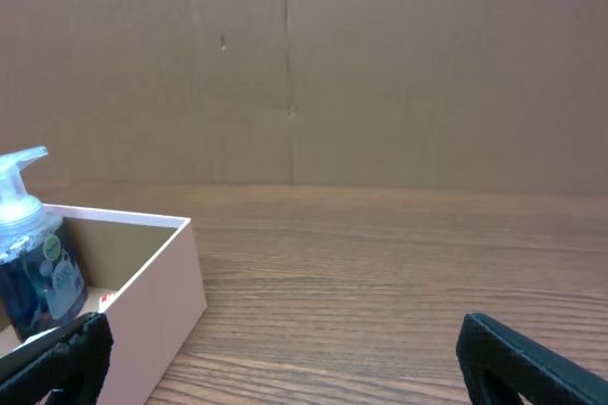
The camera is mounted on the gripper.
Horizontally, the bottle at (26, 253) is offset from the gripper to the left.
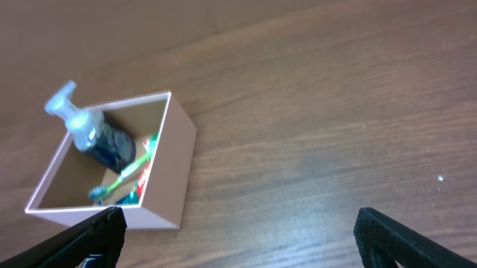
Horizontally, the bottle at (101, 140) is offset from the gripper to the left.
